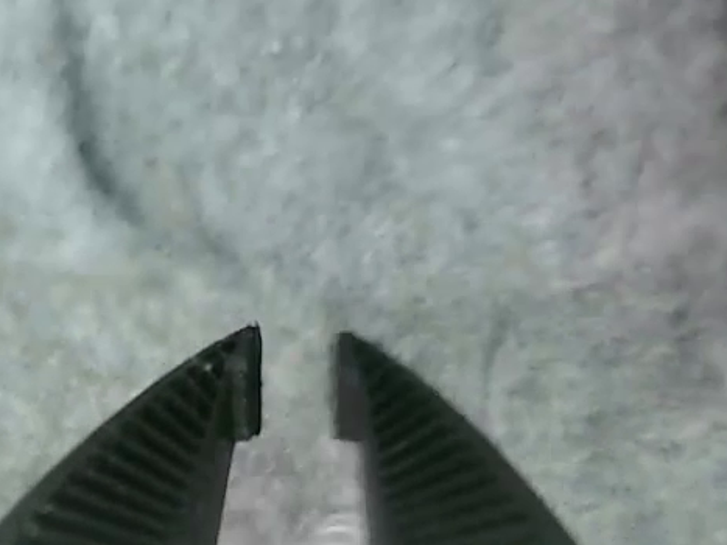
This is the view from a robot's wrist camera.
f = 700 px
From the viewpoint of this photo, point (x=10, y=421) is 15cm away.
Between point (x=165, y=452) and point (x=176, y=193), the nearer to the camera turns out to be point (x=165, y=452).
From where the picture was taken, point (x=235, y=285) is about 13cm away.
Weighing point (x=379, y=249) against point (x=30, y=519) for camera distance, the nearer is point (x=30, y=519).
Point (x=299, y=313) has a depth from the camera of 14cm.
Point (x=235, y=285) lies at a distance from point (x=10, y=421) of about 6cm.
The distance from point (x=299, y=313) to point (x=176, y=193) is 3cm.
